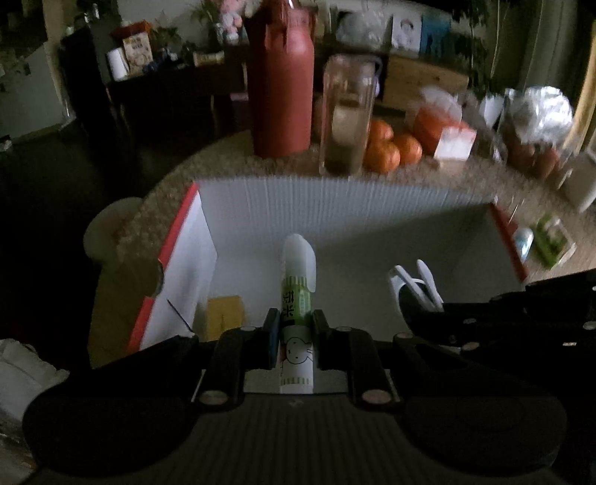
**Question:** Depth-wise, which is further back, the spot at <205, 319> or the spot at <405, 187>? Tell me briefly.
**Answer:** The spot at <205, 319> is further.

**Question:** Estimate the distance that separates the spot at <179, 83> and the spot at <469, 231>. Tell me briefly.
**Answer:** Estimated: 76.0 inches.

**Question:** The spot at <179, 83> is it farther from camera than the spot at <469, 231>? Answer yes or no.
**Answer:** yes

**Question:** how far is the spot at <205, 319> from the spot at <231, 249> in real life
Tell me briefly.
**Answer:** Around 3.1 inches, point to point.

**Question:** Which has the lower depth value, the spot at <231, 249> or the spot at <425, 177>? Tell me briefly.
**Answer:** That would be the spot at <231, 249>.

**Question:** How far into the scene is the spot at <190, 331>, counting from the camera? Tell me briefly.
**Answer:** Around 8.7 inches.

**Question:** what is distance between the spot at <405, 187> and the spot at <425, 177>
Tell me briefly.
**Answer:** roughly 9.4 inches

